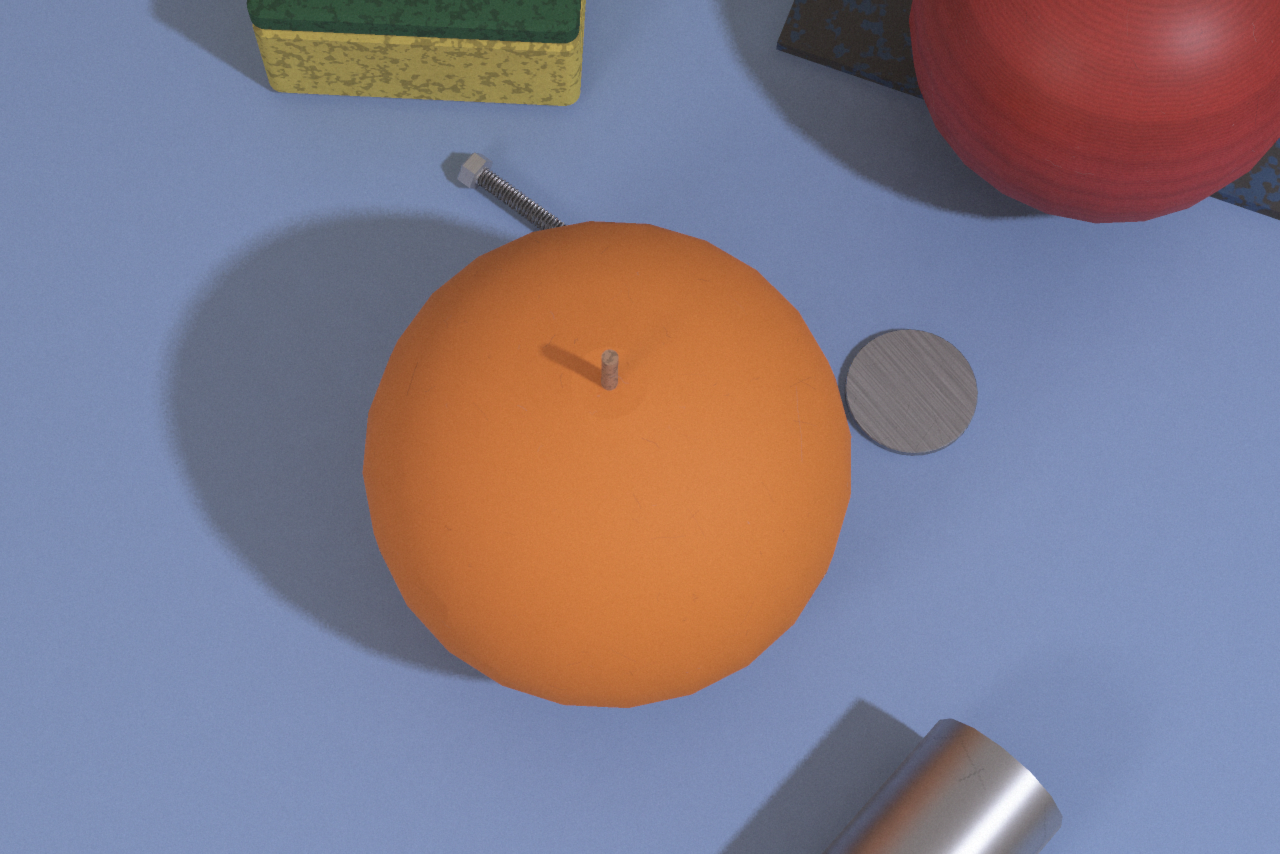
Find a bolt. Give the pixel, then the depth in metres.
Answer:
(505, 192), 0.401 metres

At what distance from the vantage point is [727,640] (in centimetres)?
32.5

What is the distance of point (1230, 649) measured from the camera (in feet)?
1.238

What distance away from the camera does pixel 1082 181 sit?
0.363 m

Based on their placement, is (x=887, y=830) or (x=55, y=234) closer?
(x=887, y=830)

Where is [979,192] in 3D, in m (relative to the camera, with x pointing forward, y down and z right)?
(0.408, -0.046, 0.067)

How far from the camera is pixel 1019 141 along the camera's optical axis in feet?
1.187

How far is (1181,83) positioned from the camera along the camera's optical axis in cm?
34.8

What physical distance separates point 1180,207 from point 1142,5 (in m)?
0.046

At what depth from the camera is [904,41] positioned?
0.417m

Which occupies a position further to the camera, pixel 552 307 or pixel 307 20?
pixel 307 20

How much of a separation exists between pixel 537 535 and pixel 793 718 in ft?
0.271

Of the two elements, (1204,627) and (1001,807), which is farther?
(1204,627)

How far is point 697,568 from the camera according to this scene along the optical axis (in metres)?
0.314

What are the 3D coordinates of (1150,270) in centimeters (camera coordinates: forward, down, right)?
(40.3, -3.0, 9.9)

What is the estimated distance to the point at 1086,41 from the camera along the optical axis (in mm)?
347

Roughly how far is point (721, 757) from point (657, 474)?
0.079 metres

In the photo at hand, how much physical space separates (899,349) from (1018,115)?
56 millimetres
